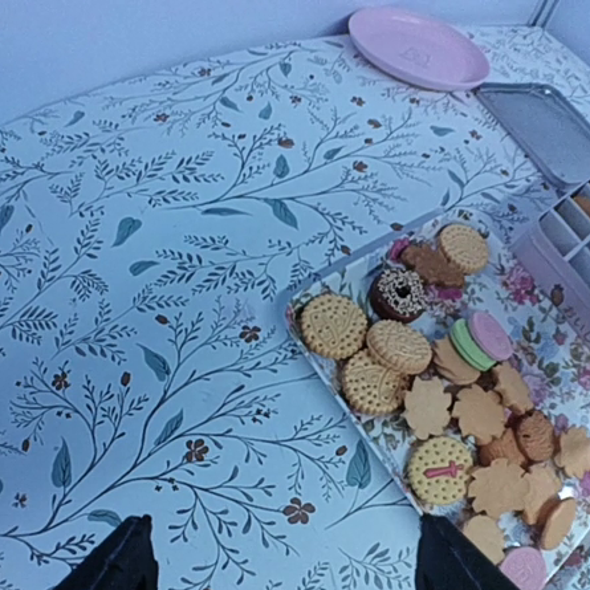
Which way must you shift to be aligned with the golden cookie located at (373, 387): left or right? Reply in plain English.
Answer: The golden cookie located at (373, 387)? right.
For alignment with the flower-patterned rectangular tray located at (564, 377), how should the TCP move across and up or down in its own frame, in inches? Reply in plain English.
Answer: Shift 9.2 inches to the right and 4.1 inches down.
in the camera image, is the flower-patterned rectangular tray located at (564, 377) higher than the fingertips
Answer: Yes.
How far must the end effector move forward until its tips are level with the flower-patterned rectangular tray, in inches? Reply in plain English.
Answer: Close to 8.4 inches.
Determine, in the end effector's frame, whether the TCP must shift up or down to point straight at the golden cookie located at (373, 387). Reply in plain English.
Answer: In the gripper's own frame, the vertical direction toward the golden cookie located at (373, 387) is down.
